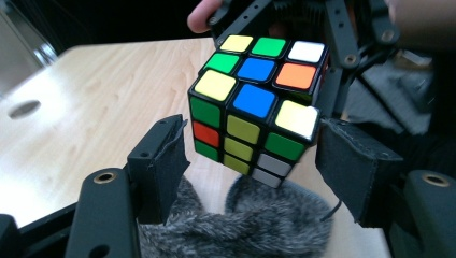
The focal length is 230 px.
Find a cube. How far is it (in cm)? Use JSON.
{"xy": [258, 101], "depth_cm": 10.8}
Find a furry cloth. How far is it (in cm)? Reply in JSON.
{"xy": [242, 226], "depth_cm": 15.0}
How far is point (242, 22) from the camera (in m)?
0.159
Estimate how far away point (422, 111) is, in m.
1.109
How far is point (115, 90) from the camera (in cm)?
40.8
